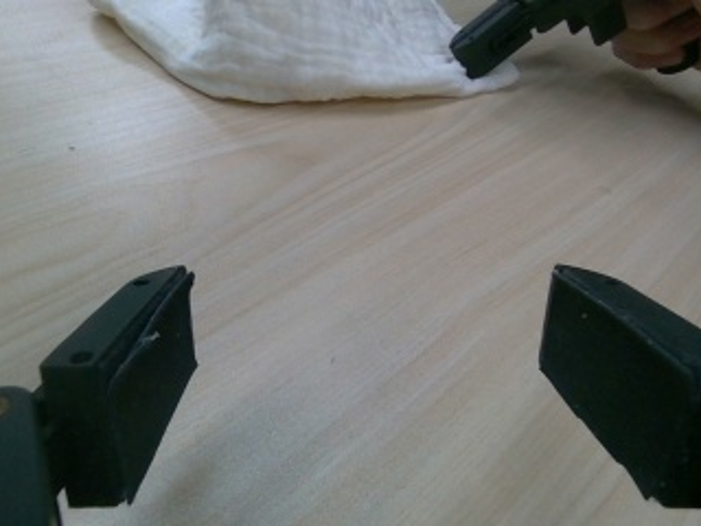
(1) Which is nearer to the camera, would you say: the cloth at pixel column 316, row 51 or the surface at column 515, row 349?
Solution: the surface at column 515, row 349
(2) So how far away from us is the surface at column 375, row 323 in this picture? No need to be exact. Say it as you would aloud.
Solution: one hundred sixty-three millimetres
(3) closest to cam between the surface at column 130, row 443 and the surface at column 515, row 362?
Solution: the surface at column 130, row 443
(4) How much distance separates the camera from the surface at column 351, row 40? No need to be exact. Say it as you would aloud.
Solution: two hundred thirty-nine millimetres
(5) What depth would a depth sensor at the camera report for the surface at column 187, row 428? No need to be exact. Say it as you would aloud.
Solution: one hundred twenty-seven millimetres
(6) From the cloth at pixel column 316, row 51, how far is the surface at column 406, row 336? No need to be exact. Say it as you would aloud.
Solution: one hundred forty-five millimetres
